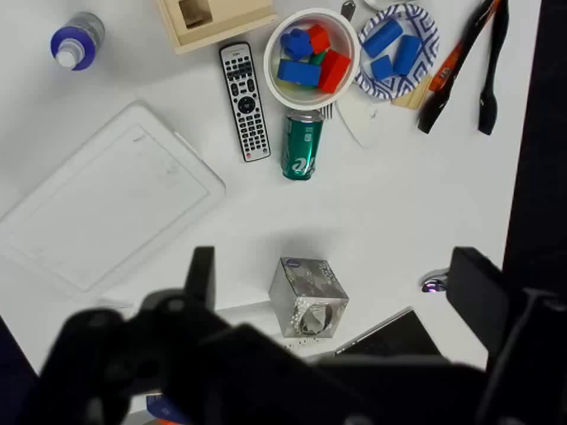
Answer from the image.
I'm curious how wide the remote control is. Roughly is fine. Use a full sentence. The estimated width of the remote control is 5 cm.
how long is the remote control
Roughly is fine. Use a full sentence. The longest side of the remote control is approximately 20 cm.
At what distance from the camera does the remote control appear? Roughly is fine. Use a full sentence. The estimated depth of the remote control from the camera is 69 cm.
